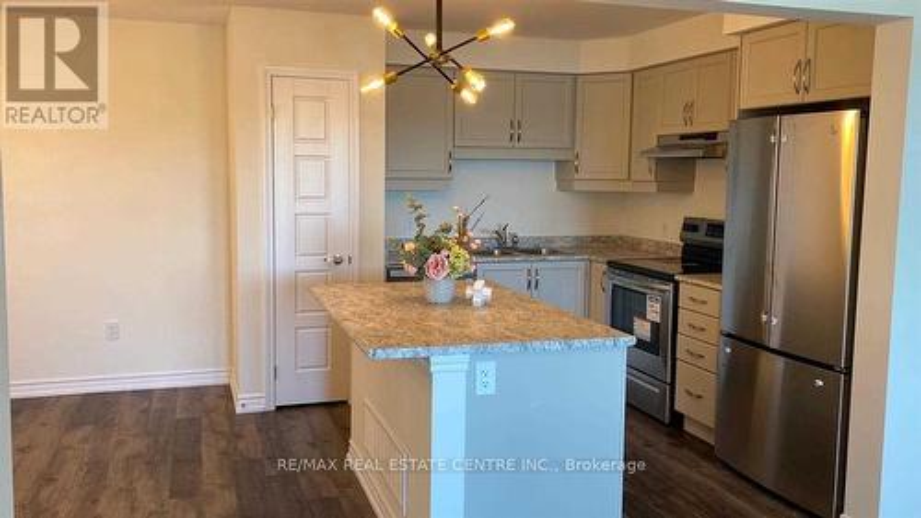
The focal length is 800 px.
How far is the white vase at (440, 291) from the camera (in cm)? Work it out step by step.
Edge pixels: (424, 290), (455, 290)
True span ≈ 13.6 cm
Span in pixels = 455 - 424 = 31 px
Distance from the camera = focal length × true span / span in pixels = 800 × 13.6 / 31 = 351.0 cm
